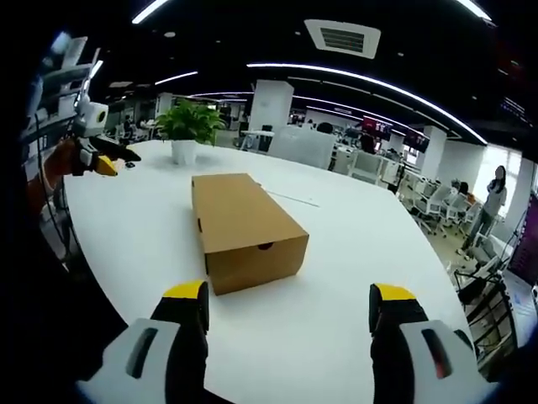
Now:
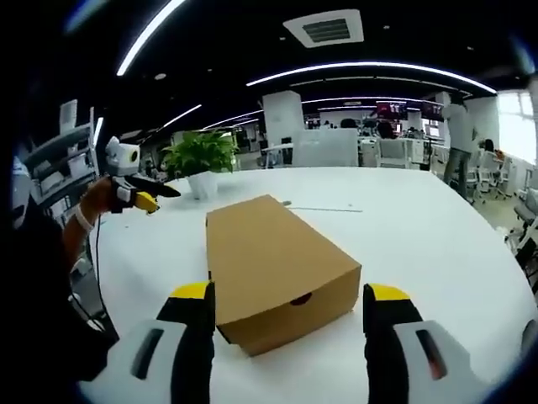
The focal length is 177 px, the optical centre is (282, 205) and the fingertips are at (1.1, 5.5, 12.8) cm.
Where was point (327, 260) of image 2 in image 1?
[285, 226]
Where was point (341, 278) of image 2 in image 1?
[293, 239]
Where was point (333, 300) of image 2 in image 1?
[285, 256]
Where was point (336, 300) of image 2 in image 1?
[287, 260]
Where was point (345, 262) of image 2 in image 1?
[298, 230]
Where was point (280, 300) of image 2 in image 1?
[249, 243]
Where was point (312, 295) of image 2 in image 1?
[272, 245]
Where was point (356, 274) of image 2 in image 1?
[304, 241]
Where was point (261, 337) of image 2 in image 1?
[229, 275]
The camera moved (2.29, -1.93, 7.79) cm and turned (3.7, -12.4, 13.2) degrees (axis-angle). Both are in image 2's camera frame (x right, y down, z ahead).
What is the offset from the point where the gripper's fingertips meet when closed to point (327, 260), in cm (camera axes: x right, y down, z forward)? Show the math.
Same point in image 1: (285, 226)
Lens distortion: too large to triangulate
Depth ≈ 18.6 cm
Right of the camera ≈ 5.0 cm
Down from the camera ≈ 6.1 cm
Offset = (right, down, depth) − fingertips = (5.0, 6.1, 18.6) − (1.1, 5.5, 12.8) = (3.9, 0.6, 5.8) cm
Would the fingertips close on that exact spot? no
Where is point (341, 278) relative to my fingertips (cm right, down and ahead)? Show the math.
Same point in image 1: (293, 239)
Lens distortion: too large to triangulate
Depth ≈ 16.1 cm
Right of the camera ≈ 6.0 cm
Down from the camera ≈ 7.3 cm
Offset = (right, down, depth) − fingertips = (6.0, 7.3, 16.1) − (1.1, 5.5, 12.8) = (4.9, 1.8, 3.3) cm
Would the fingertips close on that exact spot? no
